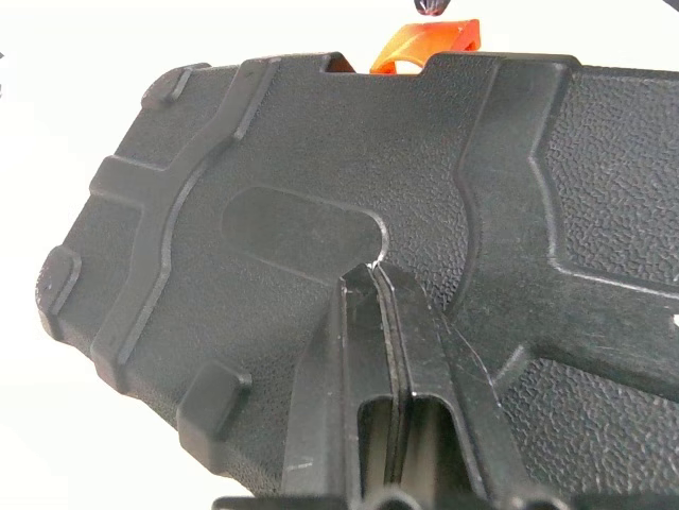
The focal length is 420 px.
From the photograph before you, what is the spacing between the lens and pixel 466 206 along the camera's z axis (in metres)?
0.11

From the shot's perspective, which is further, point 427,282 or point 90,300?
point 90,300

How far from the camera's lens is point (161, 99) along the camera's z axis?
193mm

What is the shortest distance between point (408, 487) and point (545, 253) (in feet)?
0.20

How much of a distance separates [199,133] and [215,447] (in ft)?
0.40

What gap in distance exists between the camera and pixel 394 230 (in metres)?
0.12

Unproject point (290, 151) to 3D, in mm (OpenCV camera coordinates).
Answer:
(-17, -37, 147)

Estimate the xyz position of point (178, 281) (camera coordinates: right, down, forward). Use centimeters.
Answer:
(-5.7, 0.8, 14.8)

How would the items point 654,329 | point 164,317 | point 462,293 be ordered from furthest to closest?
1. point 164,317
2. point 462,293
3. point 654,329

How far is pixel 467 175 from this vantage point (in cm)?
11.2

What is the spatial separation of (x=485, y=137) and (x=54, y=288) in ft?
0.59

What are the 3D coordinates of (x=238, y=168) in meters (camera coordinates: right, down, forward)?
(-0.037, -0.033, 0.156)

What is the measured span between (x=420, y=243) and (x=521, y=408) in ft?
0.15

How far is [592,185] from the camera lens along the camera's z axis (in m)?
0.10

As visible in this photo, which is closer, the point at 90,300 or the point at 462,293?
the point at 462,293

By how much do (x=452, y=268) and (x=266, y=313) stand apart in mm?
56

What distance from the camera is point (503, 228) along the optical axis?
102mm

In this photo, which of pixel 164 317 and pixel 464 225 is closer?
pixel 464 225

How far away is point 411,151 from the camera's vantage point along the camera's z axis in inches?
4.87

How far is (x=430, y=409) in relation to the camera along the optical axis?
0.06 m

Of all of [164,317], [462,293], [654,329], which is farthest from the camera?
[164,317]

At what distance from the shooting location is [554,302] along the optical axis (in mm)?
91

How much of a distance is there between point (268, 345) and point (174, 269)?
0.05m
